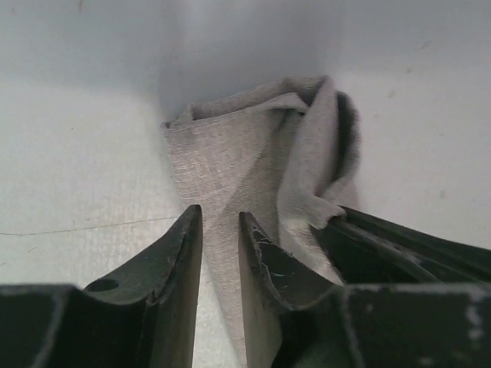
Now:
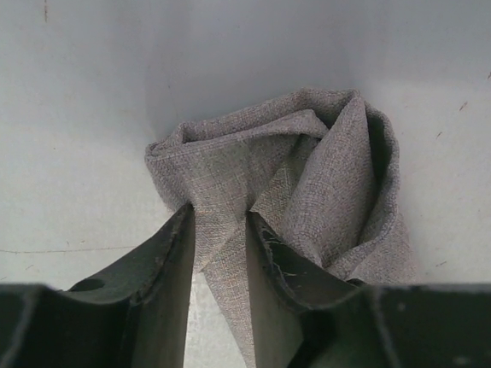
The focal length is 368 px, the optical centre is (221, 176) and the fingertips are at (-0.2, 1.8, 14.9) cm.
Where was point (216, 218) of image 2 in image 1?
[220, 183]
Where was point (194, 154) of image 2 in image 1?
[210, 125]
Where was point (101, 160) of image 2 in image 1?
[114, 139]
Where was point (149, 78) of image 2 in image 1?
[162, 65]
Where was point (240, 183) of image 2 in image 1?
[241, 149]
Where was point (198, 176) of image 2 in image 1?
[211, 144]
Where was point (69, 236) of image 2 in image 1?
[76, 215]
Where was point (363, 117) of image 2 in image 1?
[335, 94]
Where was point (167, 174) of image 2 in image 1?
[182, 143]
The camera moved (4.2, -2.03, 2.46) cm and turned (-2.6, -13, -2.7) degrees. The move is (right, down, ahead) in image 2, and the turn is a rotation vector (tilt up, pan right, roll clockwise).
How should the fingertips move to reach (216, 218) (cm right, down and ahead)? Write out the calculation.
Match in image 1: (220, 183)
Lens distortion: small
Corrected for the turn = (220, 183) rotated by (2.6, 13, 2.7) degrees = (305, 168)
Shift in x = 305 - 216 = 89 px
Pixels from centre = 305 - 221 = 84 px
Depth = (focal length * move right - pixels from centre * move ahead) / shift = (368 * 4.2 - 84 * 2.46) / 89 = (1545.6 - 206.64) / 89 = 1338.96 / 89 = 15.0 cm
Right of the camera = (x - centre x) * depth / focal length = (216 - 221) * 15.0 / 368 = -0.2 cm
Down from the camera = (y - centre y) * depth / focal length = (218 - 176) * 15.0 / 368 = 1.7 cm
From the fingertips = (right, down, depth) - fingertips = (-0.2, 1.7, 15.0) - (-0.2, 1.8, 14.9) = (0.0, -0.1, 0.1) cm
Between the fingers? yes
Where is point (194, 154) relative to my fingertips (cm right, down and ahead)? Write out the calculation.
Match in image 1: (210, 125)
Lens distortion: small
Corrected for the turn = (210, 125) rotated by (2.6, 13, 2.7) degrees = (298, 108)
Shift in x = 298 - 194 = 104 px
Pixels from centre = 298 - 221 = 77 px
Depth = (focal length * move right - pixels from centre * move ahead) / shift = (368 * 4.2 - 77 * 2.46) / 104 = (1545.6 - 189.42) / 104 = 1356.18 / 104 = 13.0 cm
Right of the camera = (x - centre x) * depth / focal length = (194 - 221) * 13.0 / 368 = -1.0 cm
Down from the camera = (y - centre y) * depth / focal length = (154 - 176) * 13.0 / 368 = -0.8 cm
From the fingertips = (right, down, depth) - fingertips = (-1.0, -0.8, 13.0) - (-0.2, 1.8, 14.9) = (-0.8, -2.6, -1.9) cm
Between the fingers? no
